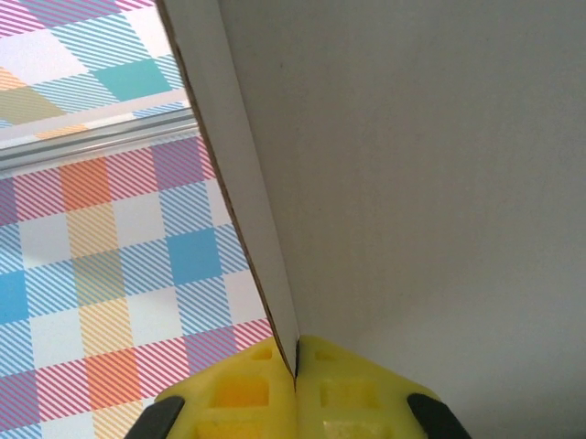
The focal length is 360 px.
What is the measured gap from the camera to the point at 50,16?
0.39 metres

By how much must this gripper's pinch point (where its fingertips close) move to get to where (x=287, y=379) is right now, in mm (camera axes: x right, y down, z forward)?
(-2, -5, -24)

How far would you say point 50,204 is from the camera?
657 mm

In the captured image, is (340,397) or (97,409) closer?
(340,397)

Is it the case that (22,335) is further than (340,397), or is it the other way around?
(22,335)

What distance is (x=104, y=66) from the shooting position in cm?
49.2

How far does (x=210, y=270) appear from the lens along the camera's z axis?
2.075 ft

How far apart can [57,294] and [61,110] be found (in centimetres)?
31.9

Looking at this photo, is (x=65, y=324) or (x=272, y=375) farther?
(x=65, y=324)

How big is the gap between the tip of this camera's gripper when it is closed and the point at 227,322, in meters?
0.55

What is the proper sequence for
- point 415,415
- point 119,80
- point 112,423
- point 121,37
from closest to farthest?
point 415,415 < point 121,37 < point 119,80 < point 112,423

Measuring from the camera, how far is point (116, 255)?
0.64 m

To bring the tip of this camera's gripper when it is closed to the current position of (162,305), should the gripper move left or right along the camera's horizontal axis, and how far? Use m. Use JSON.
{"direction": "left", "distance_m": 0.222}

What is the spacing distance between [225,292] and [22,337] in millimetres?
366

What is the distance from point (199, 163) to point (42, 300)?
1.211 feet

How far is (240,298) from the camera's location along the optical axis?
0.62m

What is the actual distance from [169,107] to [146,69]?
0.12 metres

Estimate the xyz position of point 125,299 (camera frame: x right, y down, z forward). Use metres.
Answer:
(-0.286, 0.138, 0.629)

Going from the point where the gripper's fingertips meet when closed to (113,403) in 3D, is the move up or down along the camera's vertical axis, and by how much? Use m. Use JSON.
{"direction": "down", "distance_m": 0.275}

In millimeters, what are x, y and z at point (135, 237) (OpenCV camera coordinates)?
(-275, 30, 645)

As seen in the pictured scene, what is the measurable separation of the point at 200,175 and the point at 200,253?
0.14 metres

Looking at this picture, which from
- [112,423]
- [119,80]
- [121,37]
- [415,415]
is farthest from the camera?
[112,423]

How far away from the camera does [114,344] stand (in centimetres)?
61.7

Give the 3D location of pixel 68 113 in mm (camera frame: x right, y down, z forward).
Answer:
(-361, -175, 584)

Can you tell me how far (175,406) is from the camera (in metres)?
0.06

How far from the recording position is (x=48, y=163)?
2.192 ft
